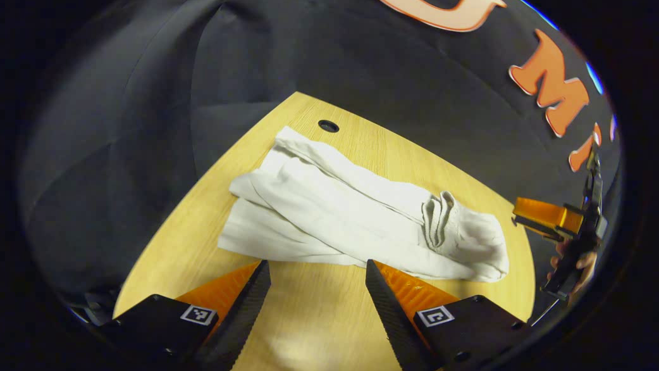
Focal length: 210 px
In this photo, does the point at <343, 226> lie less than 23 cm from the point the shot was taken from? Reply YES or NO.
NO.

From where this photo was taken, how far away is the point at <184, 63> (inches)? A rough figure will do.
12 in.

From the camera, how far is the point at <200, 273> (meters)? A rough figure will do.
0.18 m.

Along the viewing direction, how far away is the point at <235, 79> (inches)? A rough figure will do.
16 in.

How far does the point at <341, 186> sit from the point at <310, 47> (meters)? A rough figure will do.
0.40 m.

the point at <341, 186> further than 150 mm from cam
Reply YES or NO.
YES.

